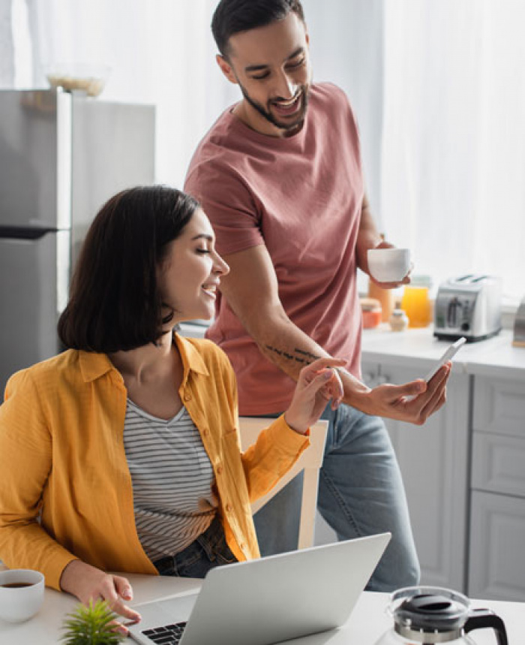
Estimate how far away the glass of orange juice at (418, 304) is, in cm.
308.8
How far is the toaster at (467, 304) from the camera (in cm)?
281.8
